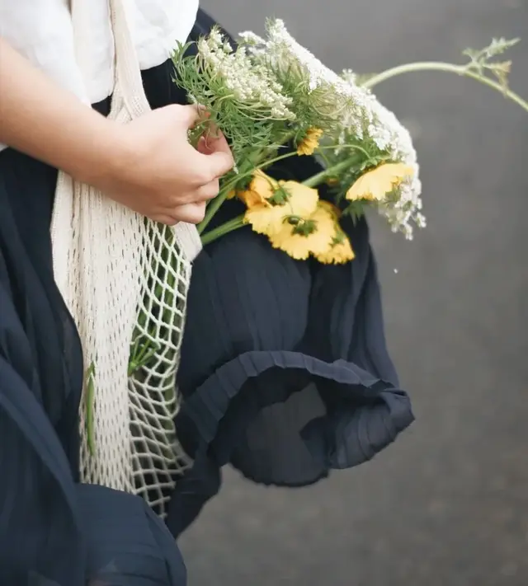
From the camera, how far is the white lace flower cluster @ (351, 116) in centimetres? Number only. 79.5
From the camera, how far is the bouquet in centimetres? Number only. 81.0
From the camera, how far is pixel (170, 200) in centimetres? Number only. 77.4
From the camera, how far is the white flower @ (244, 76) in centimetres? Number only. 75.3
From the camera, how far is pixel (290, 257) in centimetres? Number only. 83.9
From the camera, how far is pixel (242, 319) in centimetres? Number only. 80.5
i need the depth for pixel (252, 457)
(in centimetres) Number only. 83.0
